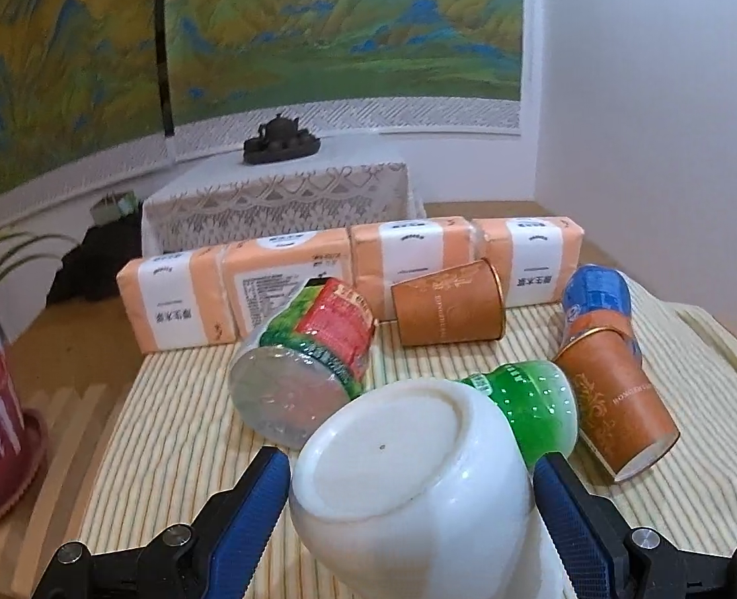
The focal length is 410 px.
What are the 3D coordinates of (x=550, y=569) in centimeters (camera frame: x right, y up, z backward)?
(5.7, -8.6, -9.9)

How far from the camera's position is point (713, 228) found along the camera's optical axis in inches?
29.83

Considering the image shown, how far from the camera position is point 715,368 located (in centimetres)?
27.5

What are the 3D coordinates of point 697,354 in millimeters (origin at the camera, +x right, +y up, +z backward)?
(316, -45, -297)

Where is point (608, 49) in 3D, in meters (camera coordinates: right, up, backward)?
(0.776, 0.892, -1.019)

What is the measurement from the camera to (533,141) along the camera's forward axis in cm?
165.0

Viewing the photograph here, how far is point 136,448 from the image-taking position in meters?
0.262

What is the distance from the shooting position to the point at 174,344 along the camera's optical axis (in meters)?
0.363

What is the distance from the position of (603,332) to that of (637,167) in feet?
3.729

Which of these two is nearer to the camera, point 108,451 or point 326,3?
point 108,451

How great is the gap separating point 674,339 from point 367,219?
80.6cm

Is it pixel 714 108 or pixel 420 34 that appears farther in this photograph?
pixel 420 34

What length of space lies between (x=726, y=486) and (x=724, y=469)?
0.056ft

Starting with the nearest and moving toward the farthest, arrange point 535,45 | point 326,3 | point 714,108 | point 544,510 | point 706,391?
point 544,510 → point 706,391 → point 714,108 → point 326,3 → point 535,45

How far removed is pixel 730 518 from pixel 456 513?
0.809ft

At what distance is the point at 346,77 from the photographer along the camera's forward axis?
4.848ft

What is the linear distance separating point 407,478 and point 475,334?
247 millimetres

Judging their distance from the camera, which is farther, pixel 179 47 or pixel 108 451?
pixel 179 47

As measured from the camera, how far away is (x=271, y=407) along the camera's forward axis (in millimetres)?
239

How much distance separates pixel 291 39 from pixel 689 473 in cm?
174.0

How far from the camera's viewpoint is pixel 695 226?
2.707 ft

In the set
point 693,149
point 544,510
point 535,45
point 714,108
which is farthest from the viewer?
point 535,45

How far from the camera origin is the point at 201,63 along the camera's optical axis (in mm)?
1366
